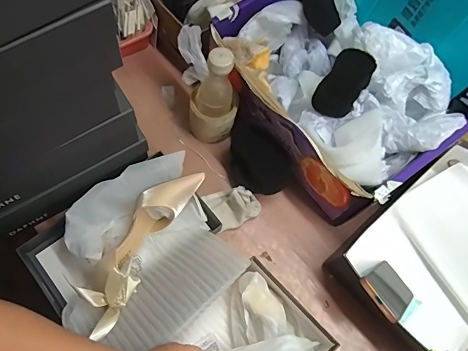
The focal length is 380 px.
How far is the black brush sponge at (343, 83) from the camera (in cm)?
60.9
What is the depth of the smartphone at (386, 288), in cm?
58.1
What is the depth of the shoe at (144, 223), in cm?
61.3
